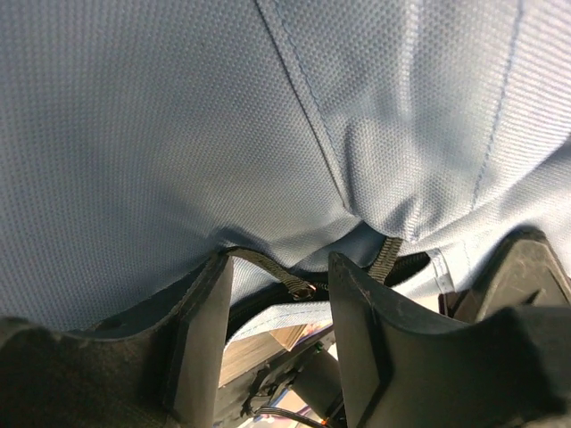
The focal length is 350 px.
Tell me which of the fabric at pixel column 224, row 117 and the spot at pixel column 387, row 204 sits nearer to the lens. Use a full sentence.
Between the fabric at pixel column 224, row 117 and the spot at pixel column 387, row 204, the one that comes first in depth is the fabric at pixel column 224, row 117.
quick q: the spot at pixel column 39, row 45 under 3 cm from the cam?
Nope.
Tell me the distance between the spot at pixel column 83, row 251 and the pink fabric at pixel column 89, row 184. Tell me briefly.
I can't find the pink fabric in this picture.
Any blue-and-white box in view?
Nope.
